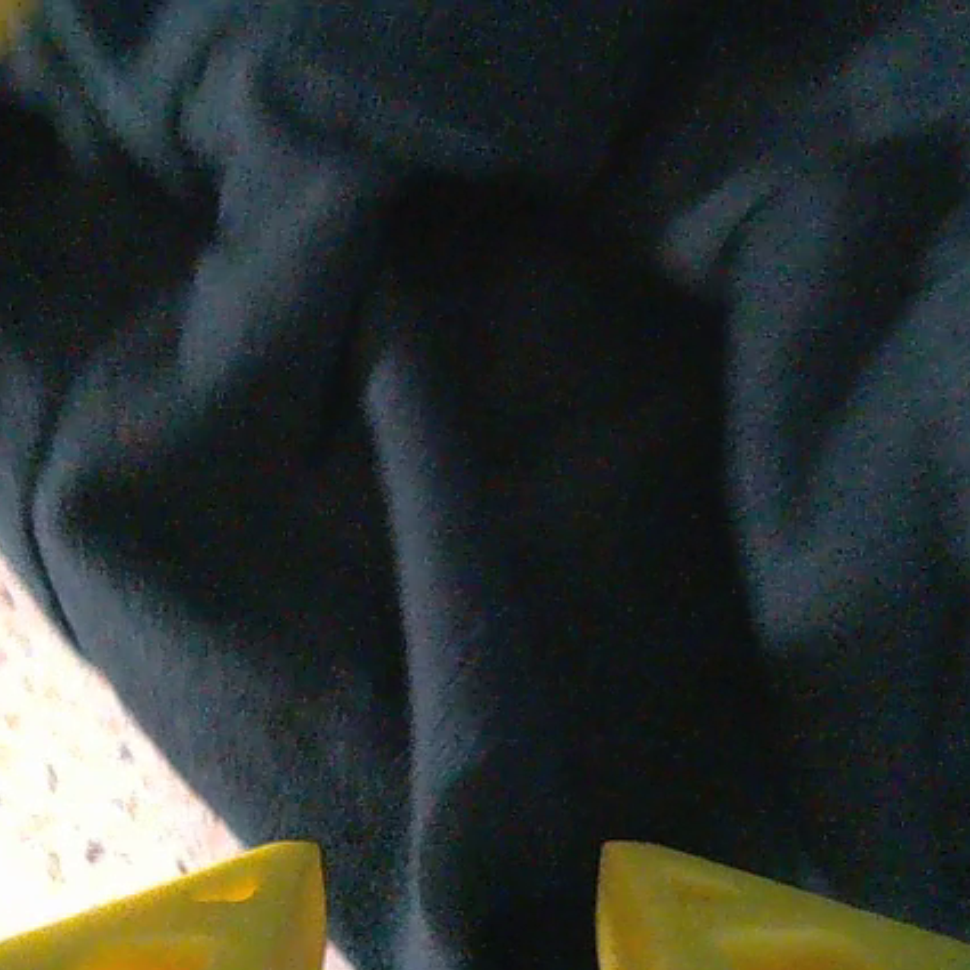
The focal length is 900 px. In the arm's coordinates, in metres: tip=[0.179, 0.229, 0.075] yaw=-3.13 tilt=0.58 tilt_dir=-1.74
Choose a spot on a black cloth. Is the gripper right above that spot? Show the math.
Black cloth: pixel (788, 450)
Going straight down, the gripper lands at: (461, 888)
Error right in the picture ~ 0.036 m
Error up in the picture ~ 0.047 m
Picture right, in the arm's axes = (cos(yaw), sin(yaw)) = (cos(-3.13), sin(-3.13)) = (-1.000, -0.012)
Picture up, in the arm's axes = (-sin(yaw), cos(yaw)) = (0.012, -1.000)
Move = error right * picture right + error up * picture up = 0.036 * (-1.000, -0.012) + 0.047 * (0.012, -1.000) = (-0.035, -0.047) m
Goal = tip + move = (0.179, 0.229) + (-0.035, -0.047) = (0.144, 0.182) m
Length of the move = sqrt((-0.035)**2 + (-0.047)**2) = 0.059 m
Lined up (within 0.02 m)? 0.059 >= 0.02, so no
